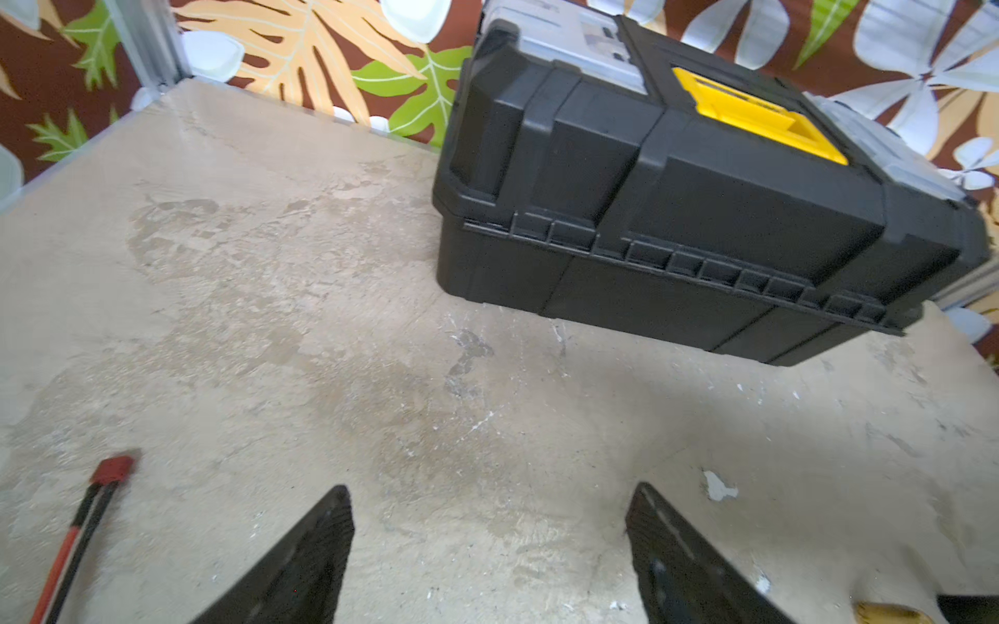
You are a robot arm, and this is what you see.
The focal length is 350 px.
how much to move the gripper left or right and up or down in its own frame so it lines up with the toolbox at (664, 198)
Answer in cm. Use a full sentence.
The alignment correction needed for the toolbox at (664, 198) in the gripper's own frame is 10.7 cm right and 4.5 cm up.
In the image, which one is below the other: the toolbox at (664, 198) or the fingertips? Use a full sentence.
The fingertips appear below the toolbox at (664, 198) in the image.
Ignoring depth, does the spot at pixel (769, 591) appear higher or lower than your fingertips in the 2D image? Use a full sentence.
The spot at pixel (769, 591) is lower in the 2D image.
